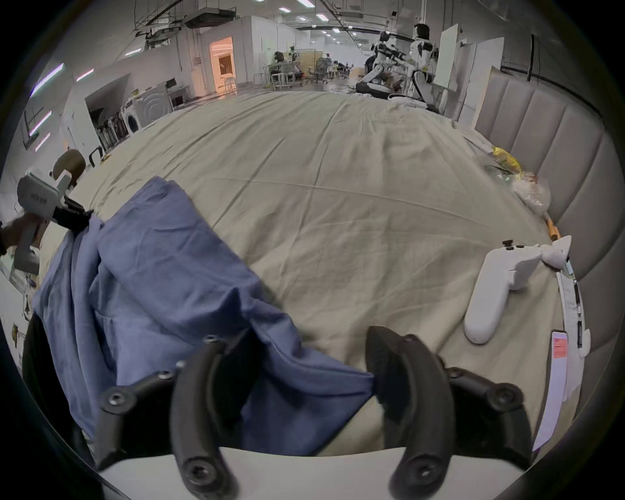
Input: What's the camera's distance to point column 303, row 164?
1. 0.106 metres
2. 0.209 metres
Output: 2.
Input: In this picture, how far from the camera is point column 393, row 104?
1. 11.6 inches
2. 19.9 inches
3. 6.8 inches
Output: 2.
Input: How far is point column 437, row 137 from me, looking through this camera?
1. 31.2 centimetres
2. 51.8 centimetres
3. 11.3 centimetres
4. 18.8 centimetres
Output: 1.
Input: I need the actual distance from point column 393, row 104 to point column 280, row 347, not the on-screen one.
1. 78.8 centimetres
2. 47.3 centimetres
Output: 1.
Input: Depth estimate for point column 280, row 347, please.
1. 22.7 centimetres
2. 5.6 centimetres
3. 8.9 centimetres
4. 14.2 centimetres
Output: 3.
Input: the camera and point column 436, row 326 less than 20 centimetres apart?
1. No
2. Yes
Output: 2.
